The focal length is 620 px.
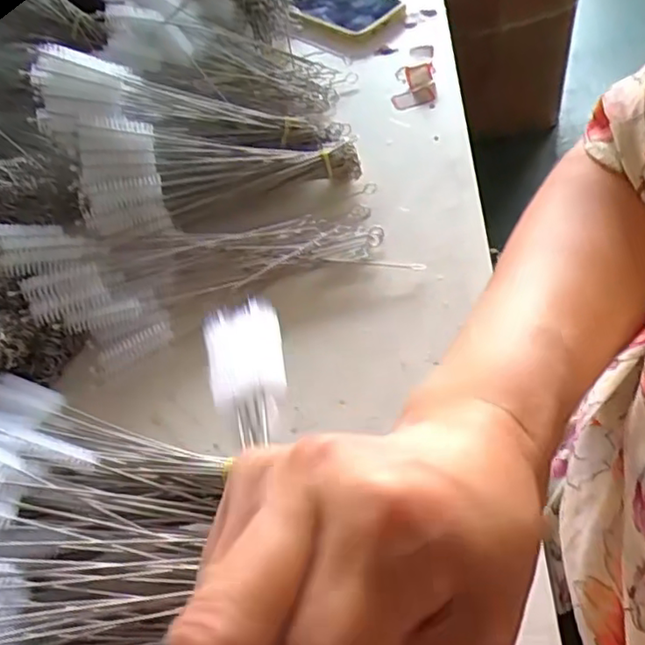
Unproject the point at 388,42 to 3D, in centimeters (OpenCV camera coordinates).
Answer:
(6.4, -27.2, 60.2)

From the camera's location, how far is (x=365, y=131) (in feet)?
1.69

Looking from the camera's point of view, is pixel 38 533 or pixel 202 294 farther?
pixel 202 294

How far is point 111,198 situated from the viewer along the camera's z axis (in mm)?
422

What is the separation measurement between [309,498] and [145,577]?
20.5 centimetres

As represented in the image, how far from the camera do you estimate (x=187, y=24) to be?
56.7cm

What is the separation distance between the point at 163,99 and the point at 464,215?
0.24m

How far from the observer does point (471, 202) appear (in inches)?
18.29

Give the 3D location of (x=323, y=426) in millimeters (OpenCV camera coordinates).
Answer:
(1, 62, 369)

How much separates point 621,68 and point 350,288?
1.93 meters

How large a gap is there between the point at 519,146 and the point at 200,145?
4.131 ft

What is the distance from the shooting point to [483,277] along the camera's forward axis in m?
0.42

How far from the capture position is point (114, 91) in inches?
16.92

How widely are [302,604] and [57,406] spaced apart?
11.26 inches

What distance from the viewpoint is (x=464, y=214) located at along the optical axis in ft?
1.50

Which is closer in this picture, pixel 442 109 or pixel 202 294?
pixel 202 294

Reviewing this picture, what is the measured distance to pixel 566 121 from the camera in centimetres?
155.9

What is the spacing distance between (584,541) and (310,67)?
454 mm

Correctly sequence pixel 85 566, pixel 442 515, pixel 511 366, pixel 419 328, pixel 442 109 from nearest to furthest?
1. pixel 442 515
2. pixel 511 366
3. pixel 85 566
4. pixel 419 328
5. pixel 442 109

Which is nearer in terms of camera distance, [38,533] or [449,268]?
[38,533]

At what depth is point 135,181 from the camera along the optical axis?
42.5cm

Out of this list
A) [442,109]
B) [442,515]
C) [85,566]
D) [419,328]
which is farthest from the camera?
[442,109]

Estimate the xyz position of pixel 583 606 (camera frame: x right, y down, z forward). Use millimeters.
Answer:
(113, 123, 270)
